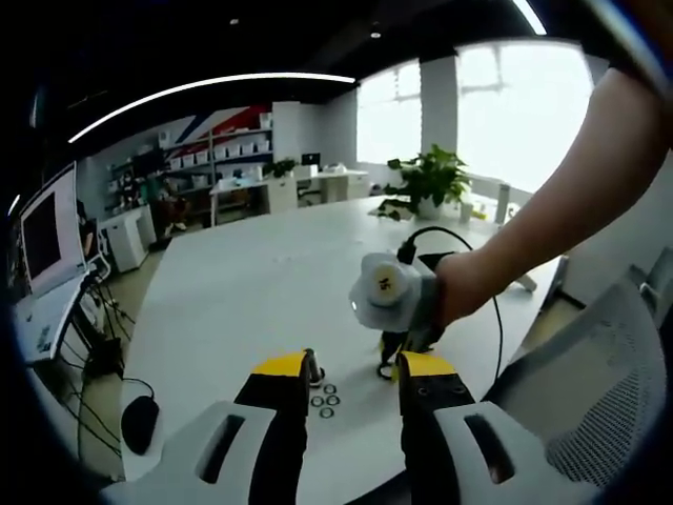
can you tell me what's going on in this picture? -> a gripper with yellow-tipped fingers is over a white table with a few small dark rings on it, while a person's arm holds a grey and white device near a leafy plant in an office.
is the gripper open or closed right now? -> it's open
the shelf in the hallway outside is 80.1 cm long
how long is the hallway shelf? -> 80.1 cm
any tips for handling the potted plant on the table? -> hold it by the pot, not the leaves
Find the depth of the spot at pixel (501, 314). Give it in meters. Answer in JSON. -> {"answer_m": 0.40}
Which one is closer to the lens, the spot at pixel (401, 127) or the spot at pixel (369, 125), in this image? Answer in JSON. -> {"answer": "spot at pixel (401, 127)"}
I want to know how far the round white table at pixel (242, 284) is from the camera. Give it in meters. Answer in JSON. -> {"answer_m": 0.53}
